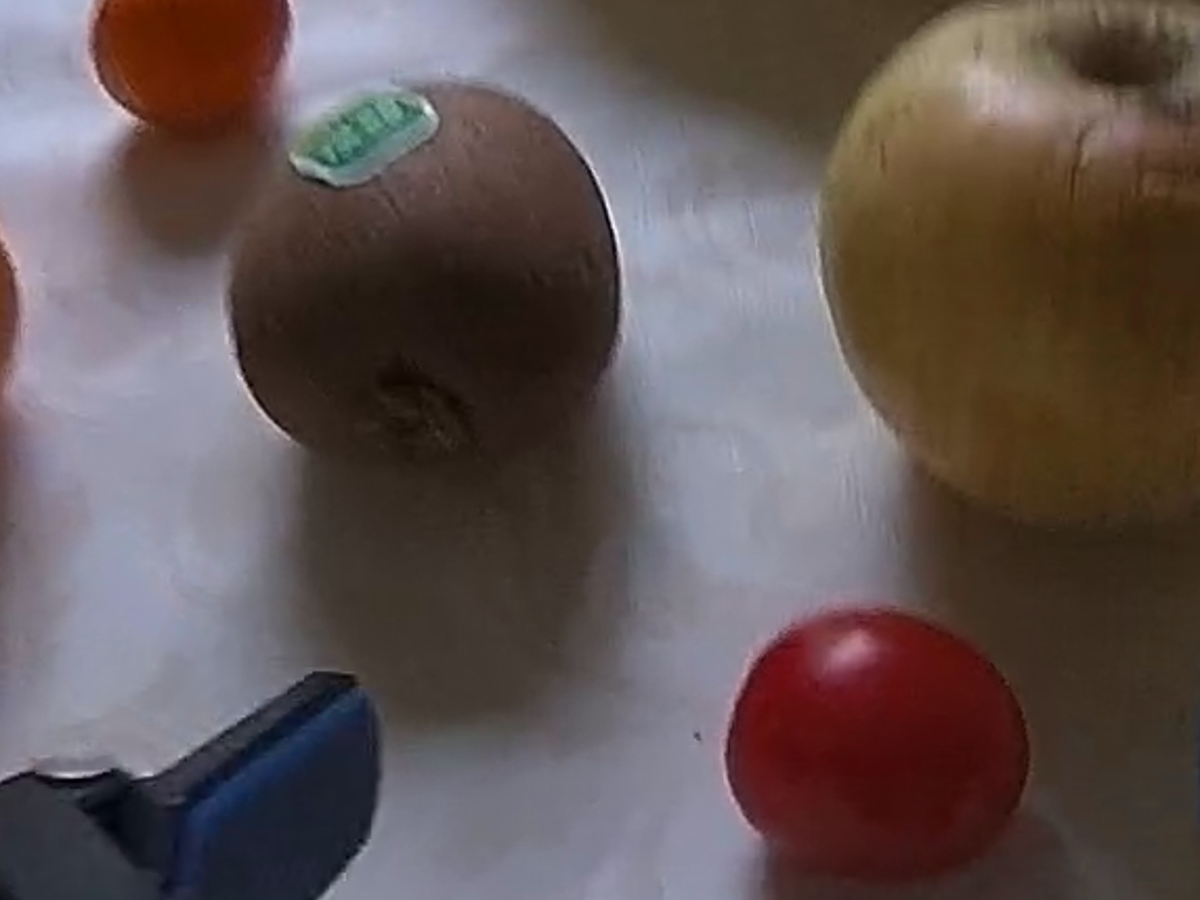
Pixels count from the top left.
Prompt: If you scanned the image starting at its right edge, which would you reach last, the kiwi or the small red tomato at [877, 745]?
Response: the kiwi

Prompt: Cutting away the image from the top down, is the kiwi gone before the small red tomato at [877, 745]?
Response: yes

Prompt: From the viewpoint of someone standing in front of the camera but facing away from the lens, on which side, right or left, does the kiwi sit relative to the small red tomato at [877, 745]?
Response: left

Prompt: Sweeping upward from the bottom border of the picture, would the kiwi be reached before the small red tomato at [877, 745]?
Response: no

